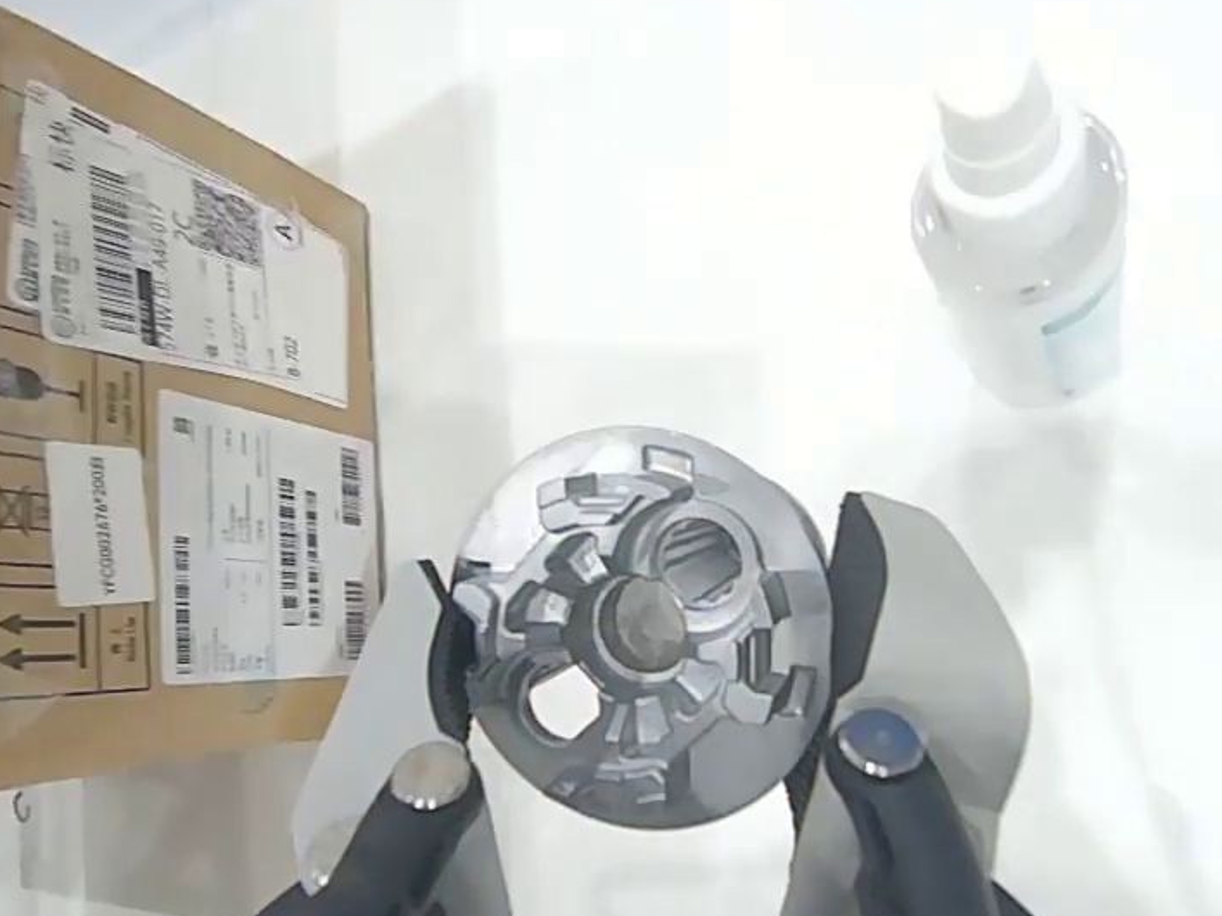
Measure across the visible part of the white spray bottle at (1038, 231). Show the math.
Physical size ~ 4.1 cm
Opposite edges: (912, 226), (1124, 236)
Apparent size = sqrt((1124 - 912)**2 + (236 - 226)**2) = 212 px
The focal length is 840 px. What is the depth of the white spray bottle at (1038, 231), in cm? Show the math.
Depth = focal length * physical size / apparent size = 840 * 4.1 / 212 = 16.2 cm
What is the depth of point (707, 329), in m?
0.293
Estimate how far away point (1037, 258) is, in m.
0.155
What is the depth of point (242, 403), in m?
0.304
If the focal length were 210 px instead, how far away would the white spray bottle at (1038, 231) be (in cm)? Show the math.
Depth = focal length * physical size / apparent size = 210 * 4.1 / 212 = 4.1 cm
